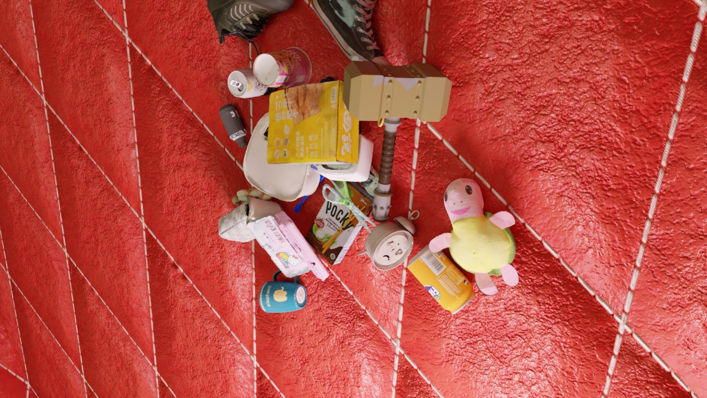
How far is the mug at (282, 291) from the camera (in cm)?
132.2
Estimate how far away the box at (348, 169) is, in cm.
109.4
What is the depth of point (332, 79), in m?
1.089
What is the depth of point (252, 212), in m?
1.235
